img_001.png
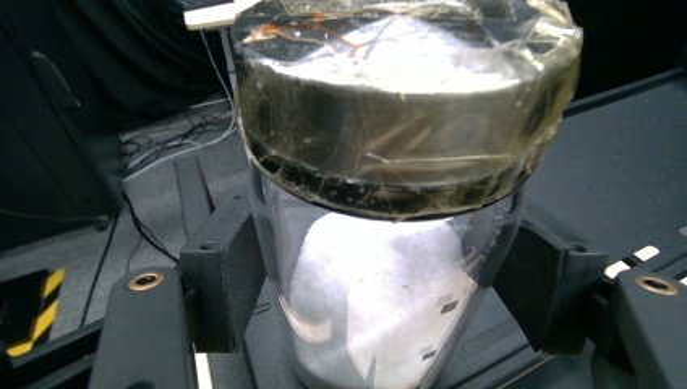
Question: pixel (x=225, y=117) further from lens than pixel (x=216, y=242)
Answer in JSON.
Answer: {"result": true}

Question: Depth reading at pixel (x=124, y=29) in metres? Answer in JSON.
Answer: {"result_m": 1.5}

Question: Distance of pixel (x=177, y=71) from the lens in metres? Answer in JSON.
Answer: {"result_m": 1.7}

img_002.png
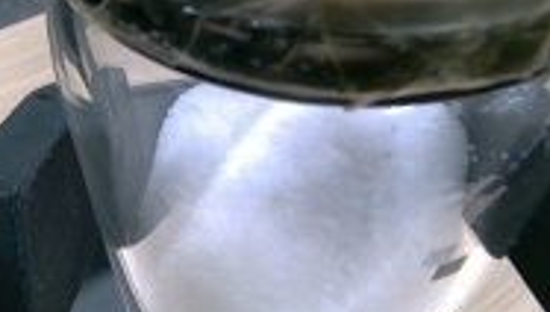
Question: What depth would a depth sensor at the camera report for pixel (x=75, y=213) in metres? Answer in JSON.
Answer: {"result_m": 0.1}

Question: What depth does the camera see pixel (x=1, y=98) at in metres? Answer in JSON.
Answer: {"result_m": 0.4}

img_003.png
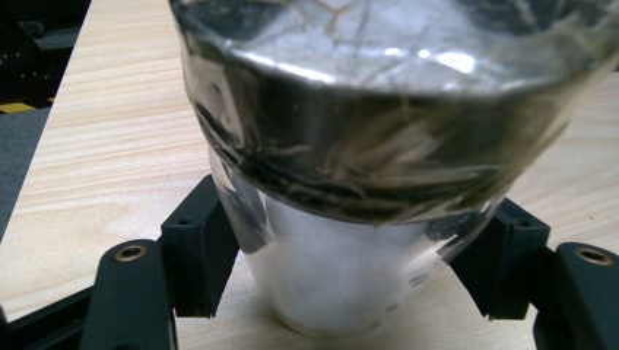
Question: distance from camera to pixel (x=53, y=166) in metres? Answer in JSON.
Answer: {"result_m": 0.2}

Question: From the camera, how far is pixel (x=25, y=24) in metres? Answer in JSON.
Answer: {"result_m": 1.3}

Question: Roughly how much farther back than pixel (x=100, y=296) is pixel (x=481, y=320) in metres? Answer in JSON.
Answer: {"result_m": 0.1}

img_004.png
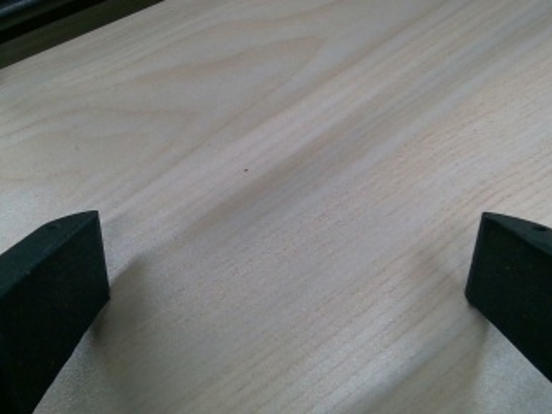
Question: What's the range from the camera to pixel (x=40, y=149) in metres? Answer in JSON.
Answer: {"result_m": 0.2}

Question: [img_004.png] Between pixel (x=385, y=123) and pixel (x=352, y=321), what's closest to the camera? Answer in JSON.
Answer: {"result": "pixel (x=352, y=321)"}

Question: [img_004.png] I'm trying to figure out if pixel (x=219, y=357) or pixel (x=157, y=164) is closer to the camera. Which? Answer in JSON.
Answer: {"result": "pixel (x=219, y=357)"}

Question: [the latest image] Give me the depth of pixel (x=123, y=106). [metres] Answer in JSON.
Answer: {"result_m": 0.2}

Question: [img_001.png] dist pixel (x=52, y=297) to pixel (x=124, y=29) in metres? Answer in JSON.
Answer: {"result_m": 1.1}

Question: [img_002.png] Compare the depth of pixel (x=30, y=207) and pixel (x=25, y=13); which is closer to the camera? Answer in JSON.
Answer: {"result": "pixel (x=30, y=207)"}

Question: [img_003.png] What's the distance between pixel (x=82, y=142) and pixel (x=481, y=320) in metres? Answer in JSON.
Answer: {"result_m": 0.3}

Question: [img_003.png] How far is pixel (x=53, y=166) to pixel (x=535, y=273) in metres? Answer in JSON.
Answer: {"result_m": 0.3}

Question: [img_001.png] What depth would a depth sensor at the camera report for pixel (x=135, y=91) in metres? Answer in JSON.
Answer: {"result_m": 1.7}

